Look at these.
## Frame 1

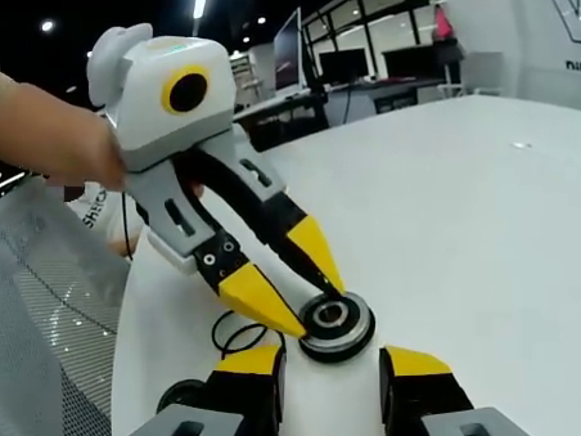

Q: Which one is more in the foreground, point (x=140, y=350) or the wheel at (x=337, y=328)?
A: The wheel at (x=337, y=328)
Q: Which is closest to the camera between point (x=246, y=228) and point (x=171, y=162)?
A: Point (x=171, y=162)
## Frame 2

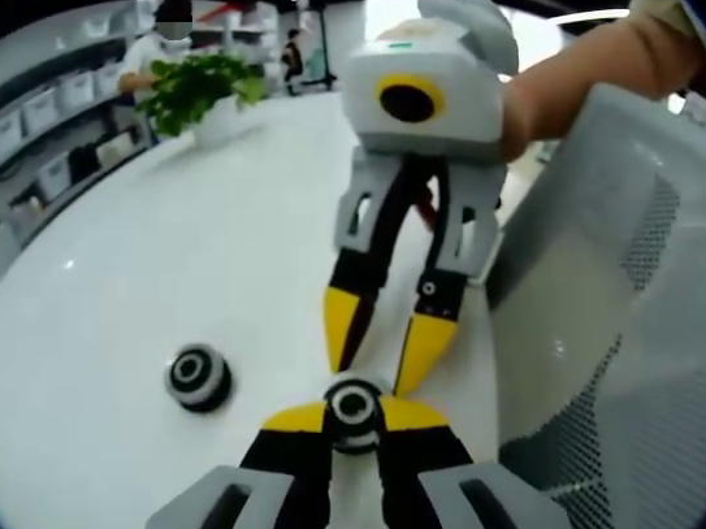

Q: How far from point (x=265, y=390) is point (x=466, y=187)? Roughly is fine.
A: Around 0.16 m
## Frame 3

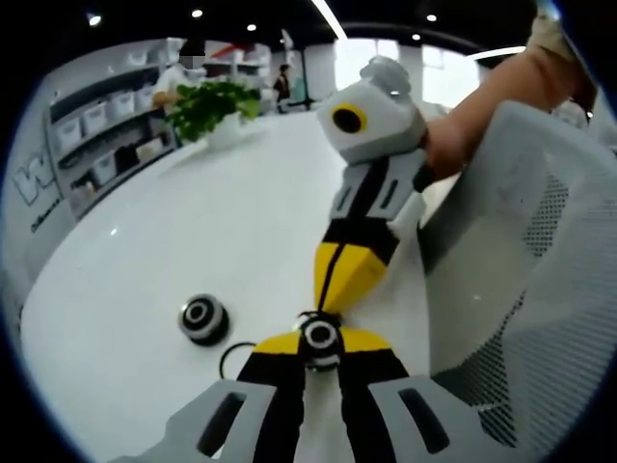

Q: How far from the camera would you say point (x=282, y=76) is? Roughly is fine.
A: Around 3.22 m
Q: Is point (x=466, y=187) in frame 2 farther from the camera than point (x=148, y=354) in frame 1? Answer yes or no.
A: No
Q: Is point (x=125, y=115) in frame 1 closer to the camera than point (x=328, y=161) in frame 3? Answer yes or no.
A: Yes
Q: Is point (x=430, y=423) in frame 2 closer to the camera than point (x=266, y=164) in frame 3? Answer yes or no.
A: Yes
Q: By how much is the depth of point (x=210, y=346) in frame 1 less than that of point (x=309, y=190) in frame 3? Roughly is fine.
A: 0.15 m
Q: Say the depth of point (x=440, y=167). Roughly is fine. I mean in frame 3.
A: Around 0.16 m
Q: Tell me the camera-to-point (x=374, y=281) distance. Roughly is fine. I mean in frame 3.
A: Around 0.12 m
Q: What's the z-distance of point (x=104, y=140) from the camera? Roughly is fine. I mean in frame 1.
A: Around 0.14 m
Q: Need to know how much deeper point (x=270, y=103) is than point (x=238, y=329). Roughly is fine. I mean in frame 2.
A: Around 1.14 m
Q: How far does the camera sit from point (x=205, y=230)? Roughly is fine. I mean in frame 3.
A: Around 0.26 m
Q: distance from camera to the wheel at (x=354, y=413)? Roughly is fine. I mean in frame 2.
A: Around 0.12 m
